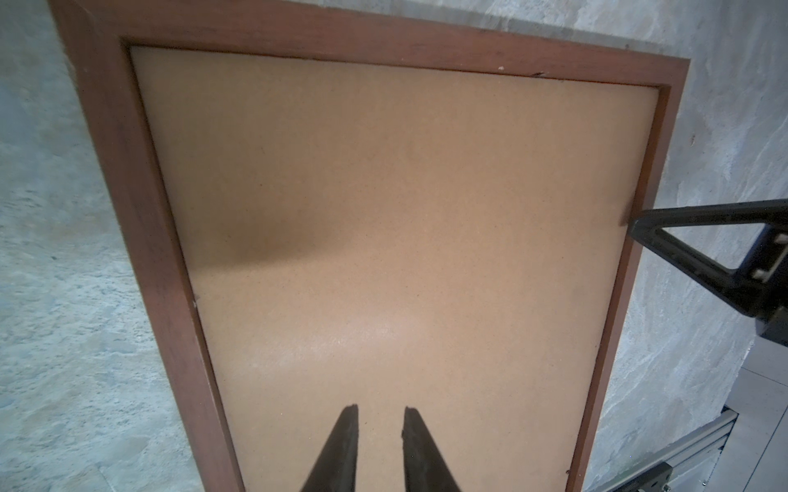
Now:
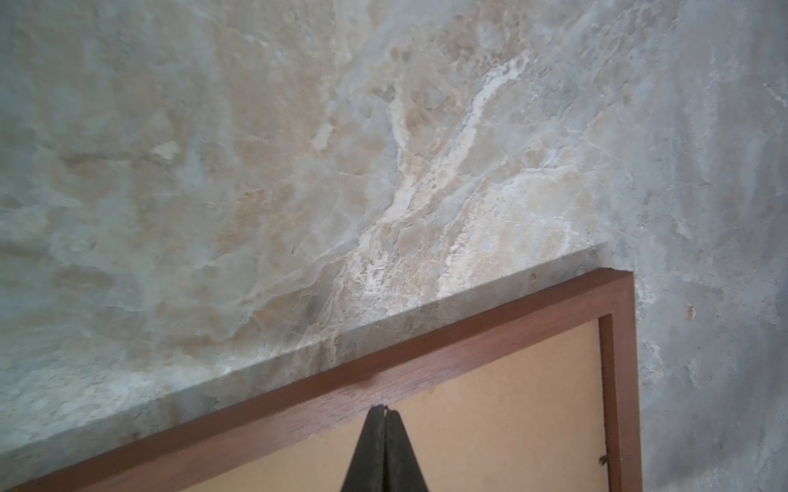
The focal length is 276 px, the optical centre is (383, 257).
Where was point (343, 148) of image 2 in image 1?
out of view
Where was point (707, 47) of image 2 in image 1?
out of view
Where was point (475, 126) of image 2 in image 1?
out of view
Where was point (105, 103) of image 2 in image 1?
out of view
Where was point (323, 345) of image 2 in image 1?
[504, 18]
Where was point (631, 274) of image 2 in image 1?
[688, 61]
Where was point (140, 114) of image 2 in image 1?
out of view
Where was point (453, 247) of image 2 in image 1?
out of view
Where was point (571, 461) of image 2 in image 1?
[608, 212]
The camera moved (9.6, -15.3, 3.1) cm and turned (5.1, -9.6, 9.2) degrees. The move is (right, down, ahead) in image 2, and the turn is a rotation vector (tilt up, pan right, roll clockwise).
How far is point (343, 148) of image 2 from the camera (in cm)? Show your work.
Same point in image 1: out of view, so can't triangulate
Estimated depth ≈ 10.6 cm
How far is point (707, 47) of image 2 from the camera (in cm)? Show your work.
Same point in image 1: out of view, so can't triangulate
Estimated depth ≈ 14.3 cm
